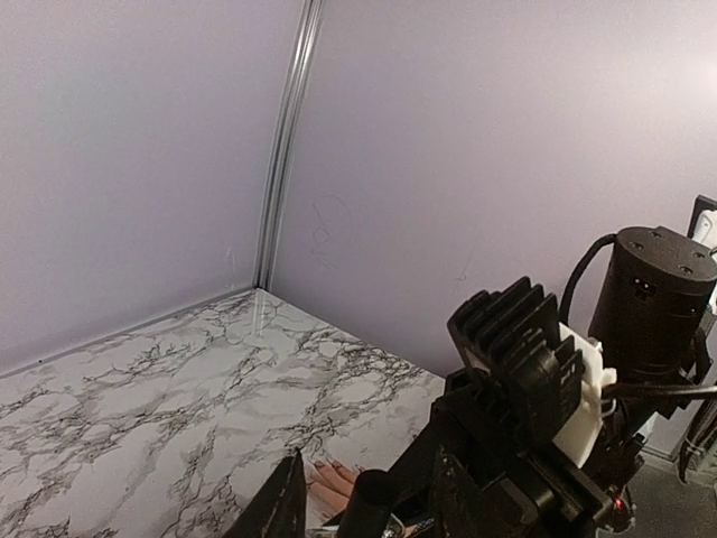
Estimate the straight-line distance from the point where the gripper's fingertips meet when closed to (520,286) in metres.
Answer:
0.065

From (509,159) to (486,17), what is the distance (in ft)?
0.889

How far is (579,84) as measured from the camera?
50.3cm

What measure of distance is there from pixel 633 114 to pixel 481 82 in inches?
10.65

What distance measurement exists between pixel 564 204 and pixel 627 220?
11.5 centimetres

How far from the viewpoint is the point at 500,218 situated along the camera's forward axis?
2.046ft

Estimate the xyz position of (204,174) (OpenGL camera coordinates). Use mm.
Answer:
(-305, 193, -656)

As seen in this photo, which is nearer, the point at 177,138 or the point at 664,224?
the point at 664,224

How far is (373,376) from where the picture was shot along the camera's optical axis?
63.7 centimetres

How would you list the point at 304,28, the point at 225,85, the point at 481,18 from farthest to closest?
the point at 304,28 → the point at 225,85 → the point at 481,18

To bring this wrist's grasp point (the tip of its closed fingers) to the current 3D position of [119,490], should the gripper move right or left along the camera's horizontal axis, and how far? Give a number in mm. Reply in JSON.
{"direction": "left", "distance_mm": 272}

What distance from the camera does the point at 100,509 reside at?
10.99 inches

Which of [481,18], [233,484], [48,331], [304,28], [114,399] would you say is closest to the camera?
[233,484]

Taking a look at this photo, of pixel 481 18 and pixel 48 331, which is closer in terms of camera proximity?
pixel 48 331

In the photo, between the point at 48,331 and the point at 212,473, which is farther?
the point at 48,331

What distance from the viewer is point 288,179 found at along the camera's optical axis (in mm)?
823

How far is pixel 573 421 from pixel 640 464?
38.5cm

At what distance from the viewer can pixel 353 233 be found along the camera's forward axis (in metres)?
0.771

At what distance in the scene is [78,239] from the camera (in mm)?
473

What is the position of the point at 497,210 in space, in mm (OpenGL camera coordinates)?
(229, 115, -622)

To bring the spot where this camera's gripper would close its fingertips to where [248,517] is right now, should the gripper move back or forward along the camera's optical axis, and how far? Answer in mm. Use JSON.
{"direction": "back", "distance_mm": 30}

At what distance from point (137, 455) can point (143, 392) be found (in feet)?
0.385

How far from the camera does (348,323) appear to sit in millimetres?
820

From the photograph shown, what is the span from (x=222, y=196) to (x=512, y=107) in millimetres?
575

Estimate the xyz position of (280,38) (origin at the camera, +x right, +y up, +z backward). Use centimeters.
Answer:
(-17.7, 49.7, -67.2)

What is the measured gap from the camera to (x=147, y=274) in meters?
0.616

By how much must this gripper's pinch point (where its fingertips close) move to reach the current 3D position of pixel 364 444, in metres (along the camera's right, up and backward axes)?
(-0.002, -0.175, -0.390)
